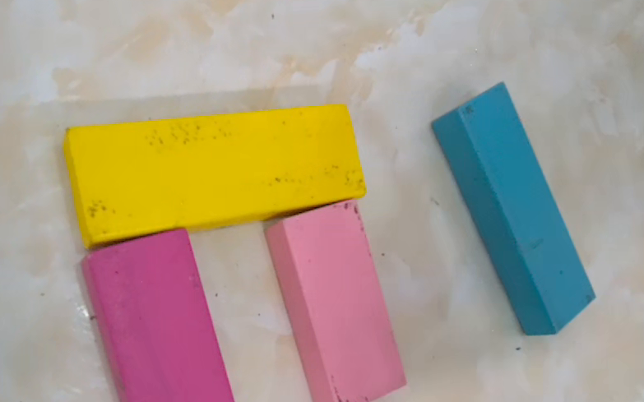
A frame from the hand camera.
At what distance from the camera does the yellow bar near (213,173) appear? It's 0.159 m away.
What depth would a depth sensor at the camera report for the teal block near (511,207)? Its depth is about 0.218 m.
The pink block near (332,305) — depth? 0.170 m or so.
